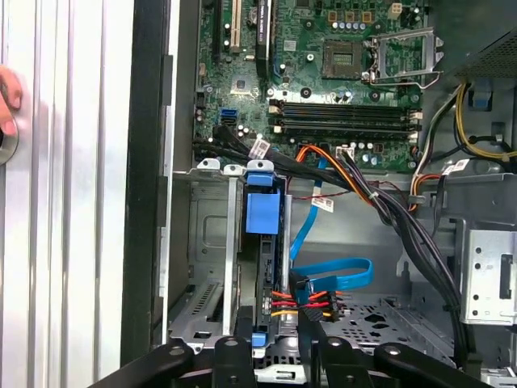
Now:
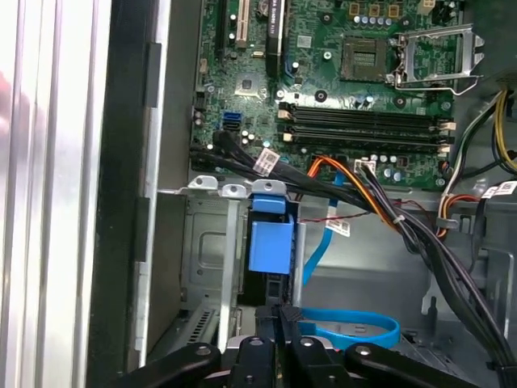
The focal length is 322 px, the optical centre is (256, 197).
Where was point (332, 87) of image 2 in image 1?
[315, 85]
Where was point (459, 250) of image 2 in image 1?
[426, 221]
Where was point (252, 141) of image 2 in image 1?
[247, 134]
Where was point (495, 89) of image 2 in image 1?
[457, 82]
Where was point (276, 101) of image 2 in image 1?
[267, 98]
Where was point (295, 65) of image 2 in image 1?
[282, 66]
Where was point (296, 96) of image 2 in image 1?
[284, 93]
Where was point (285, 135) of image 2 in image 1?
[275, 127]
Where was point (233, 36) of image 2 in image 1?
[228, 43]
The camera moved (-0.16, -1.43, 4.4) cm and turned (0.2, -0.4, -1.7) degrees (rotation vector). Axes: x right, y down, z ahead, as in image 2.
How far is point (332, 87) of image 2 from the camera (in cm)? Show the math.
Same point in image 1: (315, 85)
Lens distortion: small
Corrected for the turn = (315, 85) rotated by (-0.2, 0.4, 1.7) degrees = (321, 88)
Parallax in x = 321 − 332 = -11 px
Pixels from centre = 321 − 256 = 65 px
Depth = (focal length × move right − pixels from centre × move ahead) / parallax = (322 × (-0.16) − 65 × 4.4) / (-11) = (-51.52 − 286) / (-11) = -337.52 / (-11) = 30.7 cm
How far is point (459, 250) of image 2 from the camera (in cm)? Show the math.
Same point in image 1: (426, 221)
Lens distortion: small
Corrected for the turn = (426, 221) rotated by (-0.2, 0.4, 1.7) degrees = (428, 227)
Parallax in x = 428 − 459 = -31 px
Pixels from centre = 428 − 256 = 172 px
Depth = (focal length × move right − pixels from centre × move ahead) / parallax = (322 × (-0.16) − 172 × 4.4) / (-31) = (-51.52 − 756.8) / (-31) = -808.32 / (-31) = 26.1 cm
